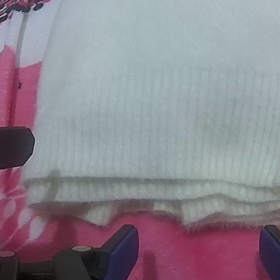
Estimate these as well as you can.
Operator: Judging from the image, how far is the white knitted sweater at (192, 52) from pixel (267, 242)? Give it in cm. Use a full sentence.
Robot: The vector from the white knitted sweater at (192, 52) to pixel (267, 242) has a length of 11.6 centimeters.
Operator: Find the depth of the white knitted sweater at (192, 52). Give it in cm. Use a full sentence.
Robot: The white knitted sweater at (192, 52) has a depth from the camera of 18.9 centimeters.
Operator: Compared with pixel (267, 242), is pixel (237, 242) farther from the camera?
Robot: yes
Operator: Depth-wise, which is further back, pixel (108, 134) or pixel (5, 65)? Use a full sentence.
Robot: Comparing pixel (108, 134) with pixel (5, 65), the object at greater depth is pixel (5, 65).
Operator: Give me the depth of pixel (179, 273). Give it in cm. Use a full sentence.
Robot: Pixel (179, 273) appears at a camera distance of 18.5 centimeters.
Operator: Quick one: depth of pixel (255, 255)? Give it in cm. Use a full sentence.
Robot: Pixel (255, 255) lies at roughly 18.0 centimeters from the camera.
